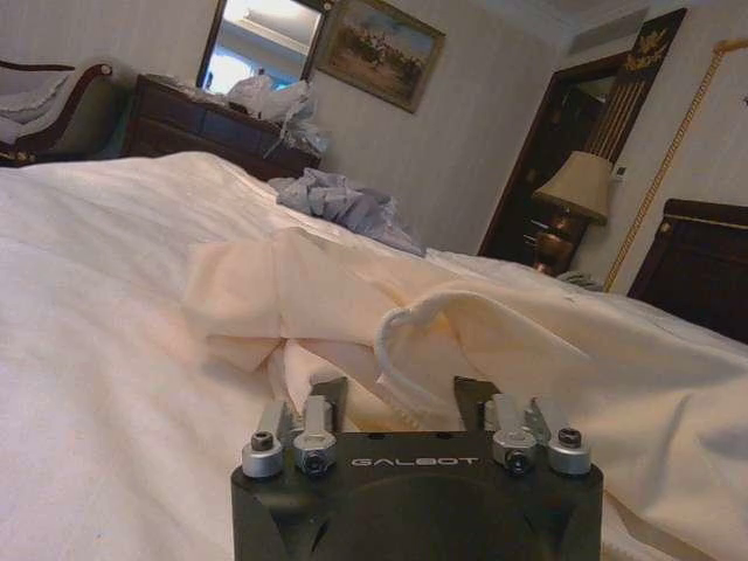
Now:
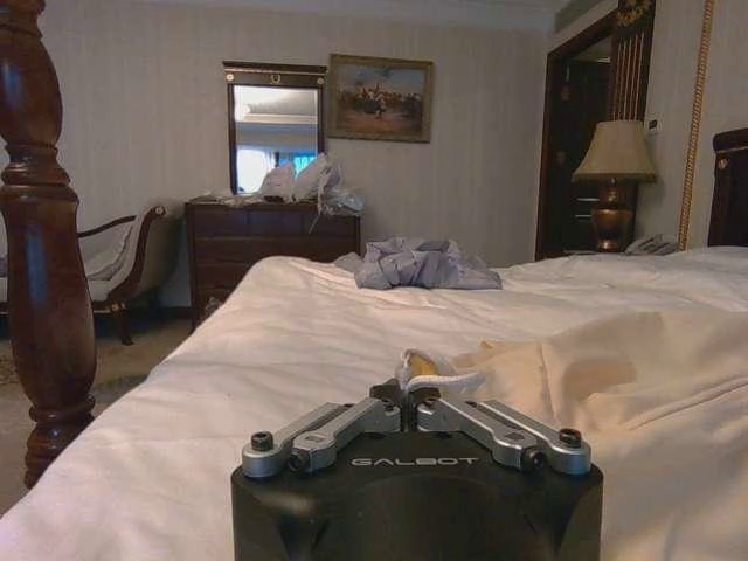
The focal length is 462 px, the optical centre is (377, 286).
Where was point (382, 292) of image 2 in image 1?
[298, 214]
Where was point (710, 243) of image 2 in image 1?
[629, 295]
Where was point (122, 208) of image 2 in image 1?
[65, 58]
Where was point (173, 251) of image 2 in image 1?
[111, 123]
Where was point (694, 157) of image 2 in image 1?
[645, 213]
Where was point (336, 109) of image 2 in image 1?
[333, 42]
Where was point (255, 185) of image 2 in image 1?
[224, 90]
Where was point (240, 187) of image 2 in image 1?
[206, 84]
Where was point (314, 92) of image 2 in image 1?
[318, 16]
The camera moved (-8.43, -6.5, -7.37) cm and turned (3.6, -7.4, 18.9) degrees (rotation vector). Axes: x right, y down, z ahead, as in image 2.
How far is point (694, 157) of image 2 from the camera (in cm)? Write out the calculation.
Same point in image 1: (645, 213)
Lens distortion: small
With the camera's turn undone = (645, 213) rotated by (-3.6, 7.4, -18.9) degrees = (688, 139)
Parallax in y = 139 - 157 = -18 px
Pixels from centre = 139 - 286 = -147 px
Depth = (focal length · move down - pixels from centre · move ahead) / parallax = (462 · (-6.5) - (-147) · (-7.37)) / (-18) = (-3003 - 1083.39) / (-18) = -4086.39 / (-18) = 227.0 cm
